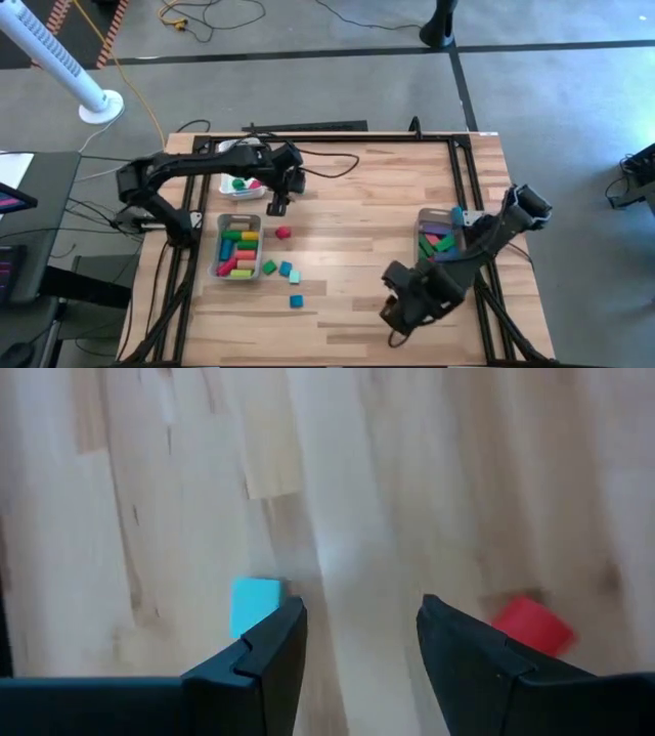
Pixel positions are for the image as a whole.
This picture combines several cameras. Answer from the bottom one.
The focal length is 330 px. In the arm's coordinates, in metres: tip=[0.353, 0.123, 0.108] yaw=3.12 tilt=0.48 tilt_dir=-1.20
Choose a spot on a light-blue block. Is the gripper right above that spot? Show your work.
Light-blue block: at (254, 603)
Spot straight below the gripper: (379, 601)
Offset right in the image ≈ -0.074 m
Offset up in the image ≈ -0.001 m
Image right, in the arm's axes = (cos(yaw), sin(yaw)) = (cos(3.12), sin(3.12)) = (-1.000, 0.022)
Image up, in the arm's axes = (-sin(yaw), cos(yaw)) = (-0.022, -1.000)
Move = offset right * image right + offset up * image up = -0.074 * (-1.000, 0.022) + (-0.001) * (-0.022, -1.000) = (0.074, -0.001) m
Goal = tip + move = (0.353, 0.123) + (0.074, -0.001) = (0.427, 0.122) m
Distance to move = sqrt(0.074^2 + (-0.001)^2) = 0.074 m
Lined up (within 0.02 m)? 0.074 >= 0.02, so no
